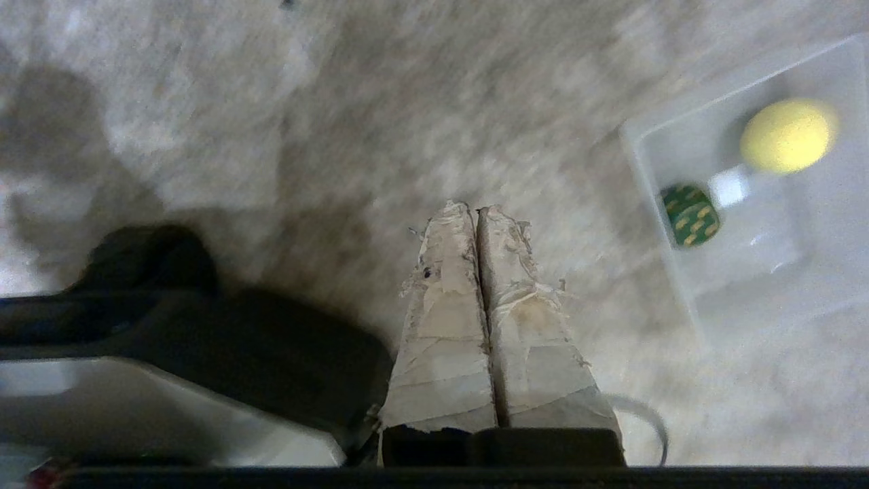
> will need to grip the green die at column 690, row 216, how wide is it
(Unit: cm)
Something like 4 cm.
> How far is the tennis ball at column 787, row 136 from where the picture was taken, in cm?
It's roughly 39 cm from the lens.
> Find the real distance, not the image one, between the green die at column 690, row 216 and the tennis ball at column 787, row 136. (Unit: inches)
roughly 4 in
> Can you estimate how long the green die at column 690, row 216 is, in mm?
About 64 mm, I think.
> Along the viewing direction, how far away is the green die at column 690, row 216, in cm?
About 43 cm.
